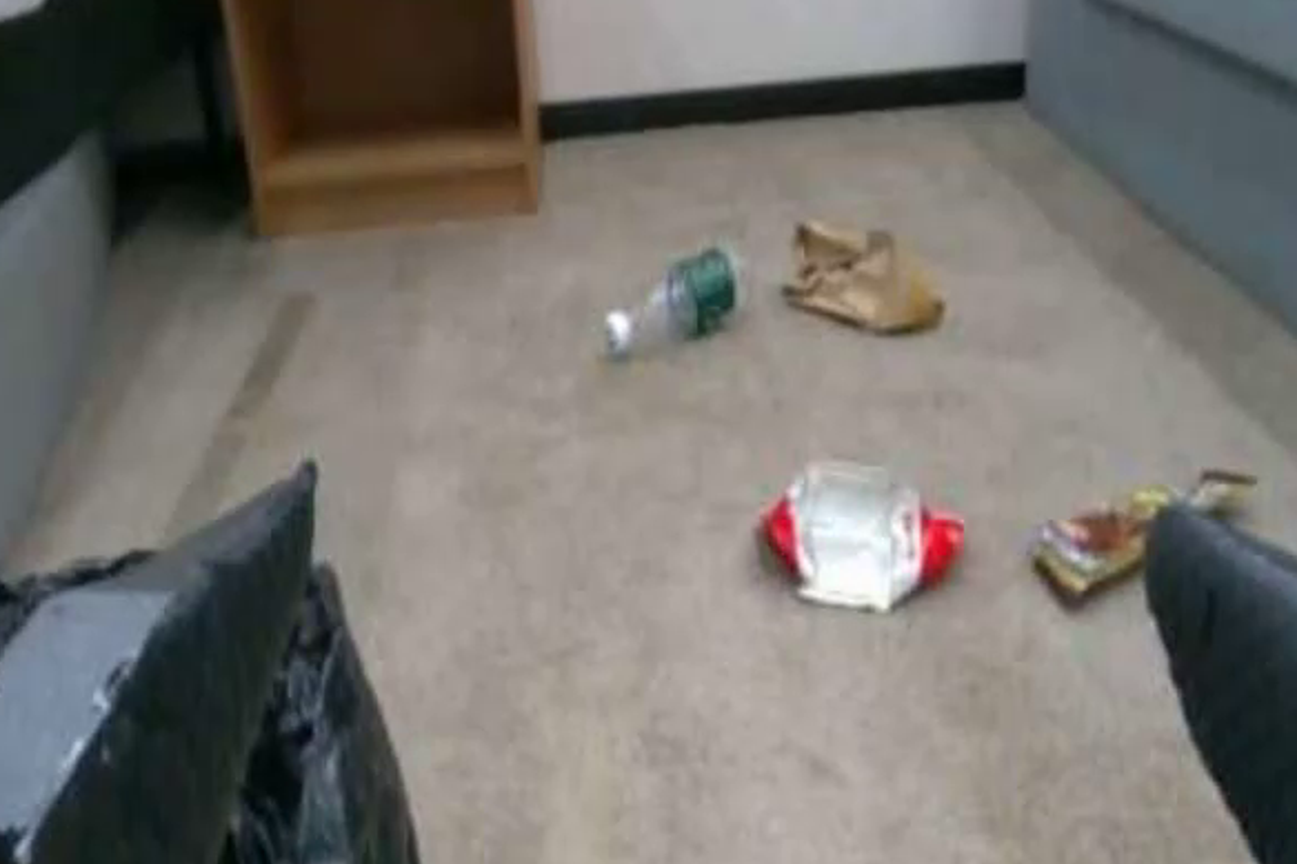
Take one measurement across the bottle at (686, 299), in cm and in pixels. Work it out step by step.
True size: about 15.6 cm
Edges: (605, 332), (739, 279)
Size in the image = sqrt((739 - 605)^2 + (332 - 279)^2) = 144 px
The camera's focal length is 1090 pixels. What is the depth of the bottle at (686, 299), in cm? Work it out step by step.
Depth = focal length * true size / size in the image = 1090 * 15.6 / 144 = 118.1 cm
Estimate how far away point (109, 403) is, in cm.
114.9
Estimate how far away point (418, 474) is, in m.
0.996
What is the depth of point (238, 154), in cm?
179.7
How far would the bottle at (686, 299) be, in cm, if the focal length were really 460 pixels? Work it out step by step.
Depth = focal length * true size / size in the image = 460 * 15.6 / 144 = 49.8 cm
